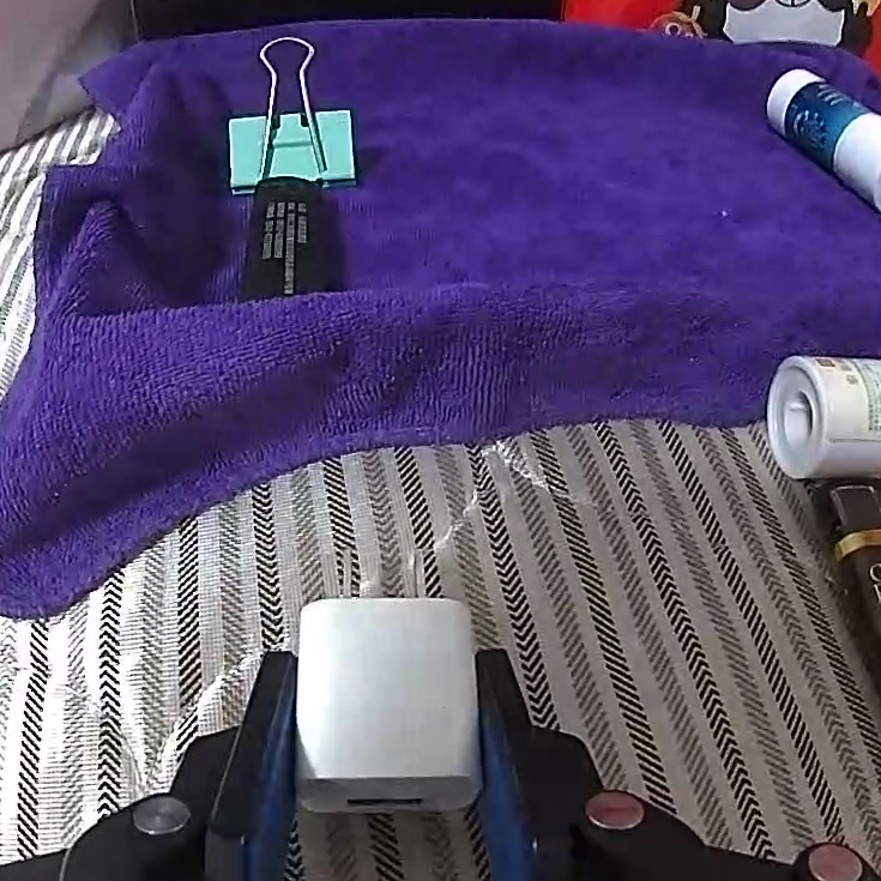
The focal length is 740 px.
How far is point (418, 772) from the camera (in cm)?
9.6
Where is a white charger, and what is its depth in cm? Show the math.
Location: (384, 680)
Opposite edges: (296, 705), (476, 705)
Size in pixels = 476 - 296 = 180 px
Real size ≈ 2.6 cm
Depth = focal length * real size / size in pixels = 740 * 2.6 / 180 = 10.7 cm
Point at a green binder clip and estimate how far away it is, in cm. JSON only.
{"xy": [311, 144], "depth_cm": 22.5}
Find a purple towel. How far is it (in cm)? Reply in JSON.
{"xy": [577, 225], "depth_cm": 21.5}
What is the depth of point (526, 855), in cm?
7.3
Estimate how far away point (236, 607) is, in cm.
13.7
